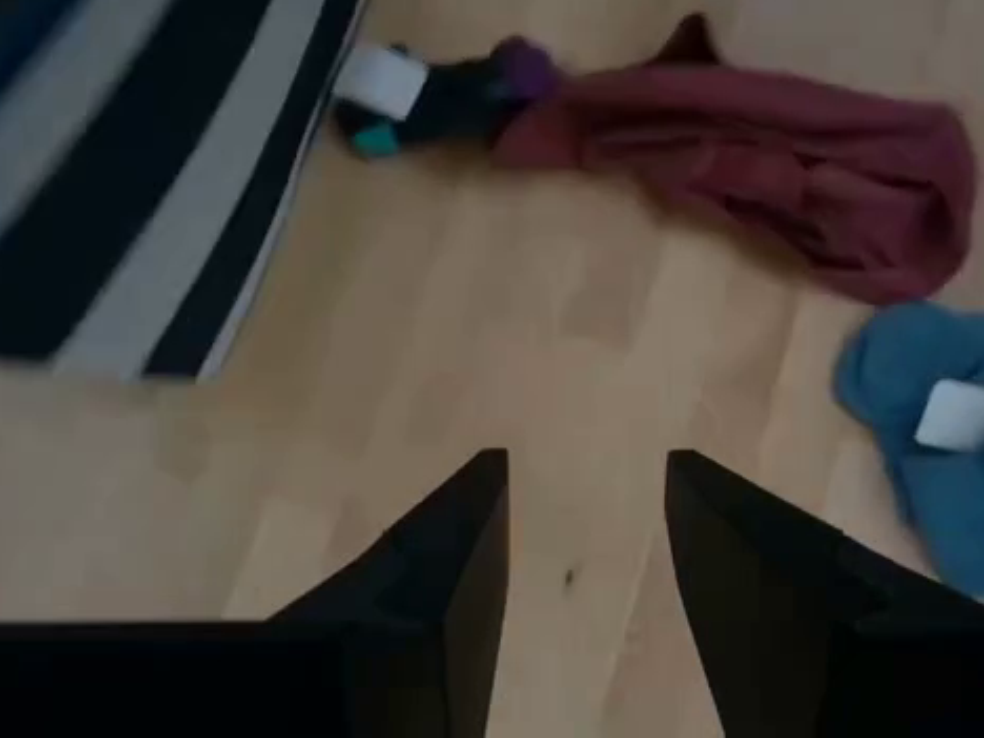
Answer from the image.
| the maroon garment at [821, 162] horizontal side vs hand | right |
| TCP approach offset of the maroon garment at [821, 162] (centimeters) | 29 |
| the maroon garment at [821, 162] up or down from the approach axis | up |
